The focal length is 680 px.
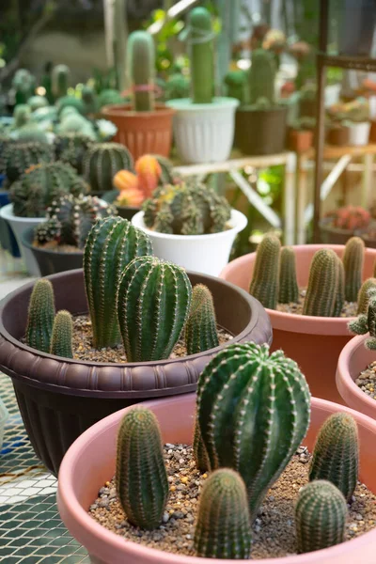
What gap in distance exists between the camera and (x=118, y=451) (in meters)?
0.68

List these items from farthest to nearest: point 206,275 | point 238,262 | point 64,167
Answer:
point 64,167 > point 238,262 > point 206,275

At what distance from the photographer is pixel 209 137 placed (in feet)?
8.00

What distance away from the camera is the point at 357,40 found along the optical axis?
1.94 metres

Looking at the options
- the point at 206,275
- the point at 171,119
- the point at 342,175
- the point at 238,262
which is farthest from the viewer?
the point at 342,175

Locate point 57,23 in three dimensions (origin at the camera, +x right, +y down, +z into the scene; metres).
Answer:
(-0.98, -1.96, 5.10)

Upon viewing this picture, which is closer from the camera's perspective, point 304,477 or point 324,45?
point 304,477

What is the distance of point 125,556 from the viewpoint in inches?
22.9

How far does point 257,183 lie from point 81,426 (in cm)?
311

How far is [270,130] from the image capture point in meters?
2.66

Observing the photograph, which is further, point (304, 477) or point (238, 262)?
point (238, 262)

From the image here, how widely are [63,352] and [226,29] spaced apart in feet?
8.05

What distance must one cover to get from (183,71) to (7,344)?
2949mm

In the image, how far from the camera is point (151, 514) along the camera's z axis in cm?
69

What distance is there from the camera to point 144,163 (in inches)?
67.9

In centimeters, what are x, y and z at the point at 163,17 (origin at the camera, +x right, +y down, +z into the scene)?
(-14, -151, 386)

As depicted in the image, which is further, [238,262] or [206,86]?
[206,86]

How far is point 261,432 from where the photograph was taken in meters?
0.64

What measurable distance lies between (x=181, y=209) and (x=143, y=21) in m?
3.69

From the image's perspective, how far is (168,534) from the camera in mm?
699

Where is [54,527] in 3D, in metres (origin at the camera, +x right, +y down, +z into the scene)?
(-0.17, 0.32, 0.87)

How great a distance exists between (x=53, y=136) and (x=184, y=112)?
18.3 inches

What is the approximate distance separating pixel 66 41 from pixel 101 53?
0.38m
